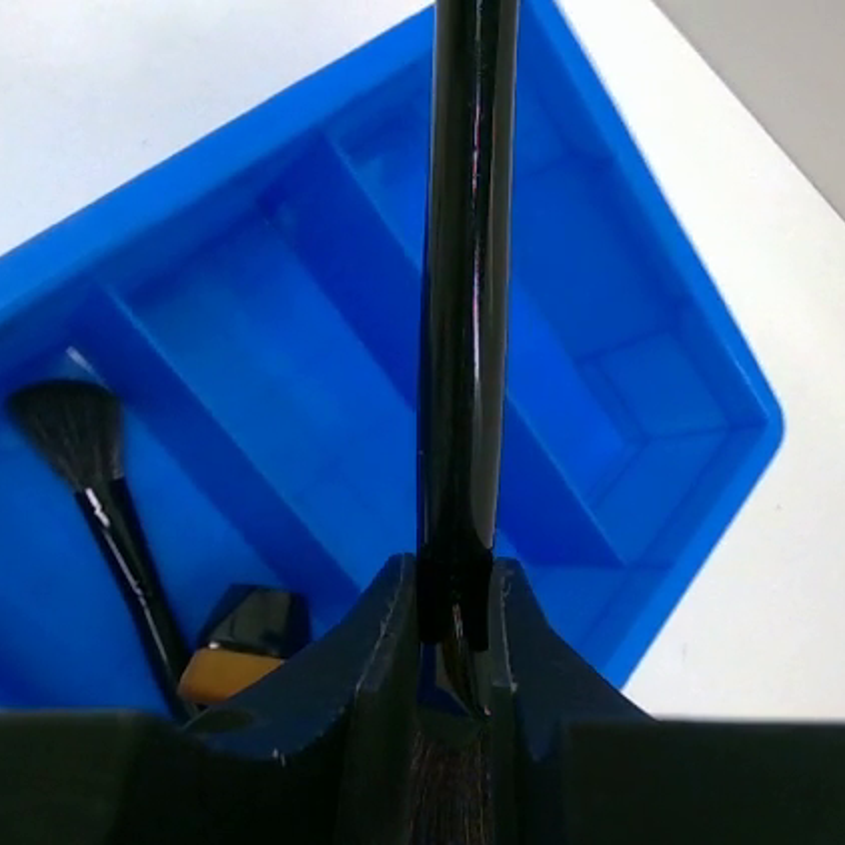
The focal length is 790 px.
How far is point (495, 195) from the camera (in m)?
0.116
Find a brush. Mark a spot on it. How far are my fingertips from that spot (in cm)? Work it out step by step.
Where the fingertips would meet: pixel (455, 576), depth ~ 14.9 cm
Brush: pixel (475, 55), depth ~ 11.1 cm
Forward = object depth - fingertip depth = 11.1 - 14.9 = -3.8 cm
Right of the fingertips ~ 0.4 cm
Down from the fingertips ~ -7.9 cm
Distance = sqrt(forward**2 + right**2 + down**2) = sqrt((-3.8)**2 + 0.4**2 + (-7.9)**2) = 8.8 cm
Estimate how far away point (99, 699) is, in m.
0.236
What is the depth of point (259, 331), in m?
0.275
